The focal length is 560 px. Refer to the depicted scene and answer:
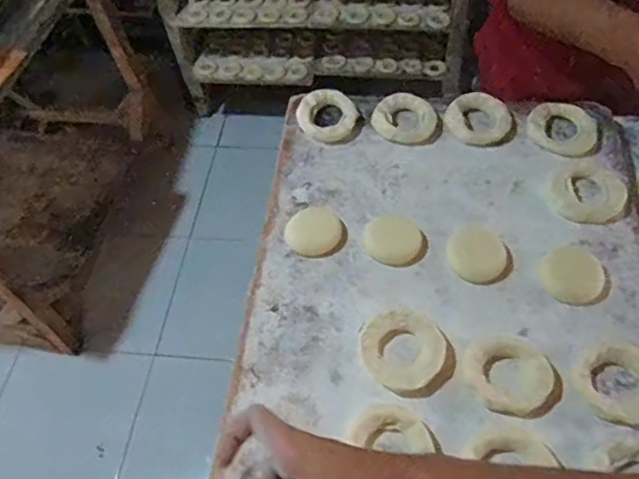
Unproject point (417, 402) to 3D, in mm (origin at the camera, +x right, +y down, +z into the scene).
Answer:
(92, 153, 532)

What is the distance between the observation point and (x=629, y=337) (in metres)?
0.555

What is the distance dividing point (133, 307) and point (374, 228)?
1.279 metres

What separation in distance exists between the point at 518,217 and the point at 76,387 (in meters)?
1.375

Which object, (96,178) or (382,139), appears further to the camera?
(96,178)

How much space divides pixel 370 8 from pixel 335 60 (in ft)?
0.750

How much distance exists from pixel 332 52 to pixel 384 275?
1.481m

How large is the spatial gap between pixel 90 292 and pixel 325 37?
3.691ft

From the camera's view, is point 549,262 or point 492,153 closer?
point 549,262

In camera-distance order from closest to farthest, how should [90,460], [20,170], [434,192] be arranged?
[434,192]
[90,460]
[20,170]

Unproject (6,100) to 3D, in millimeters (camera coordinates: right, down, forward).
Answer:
(-996, -444, 1802)

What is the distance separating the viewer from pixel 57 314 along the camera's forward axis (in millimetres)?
1593

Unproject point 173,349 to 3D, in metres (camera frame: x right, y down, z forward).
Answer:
(-0.418, 0.316, 1.632)

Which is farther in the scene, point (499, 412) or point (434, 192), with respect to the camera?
point (434, 192)

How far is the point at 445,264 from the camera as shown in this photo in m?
0.608

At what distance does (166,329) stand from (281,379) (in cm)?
119.7

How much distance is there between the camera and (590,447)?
19.56 inches

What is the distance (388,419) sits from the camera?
20.23 inches

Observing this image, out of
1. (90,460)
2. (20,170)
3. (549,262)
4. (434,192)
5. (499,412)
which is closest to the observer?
(499,412)

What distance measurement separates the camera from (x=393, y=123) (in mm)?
731

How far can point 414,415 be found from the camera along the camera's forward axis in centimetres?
52.3

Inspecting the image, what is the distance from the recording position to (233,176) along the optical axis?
1.971 meters

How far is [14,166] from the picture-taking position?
183.8 cm
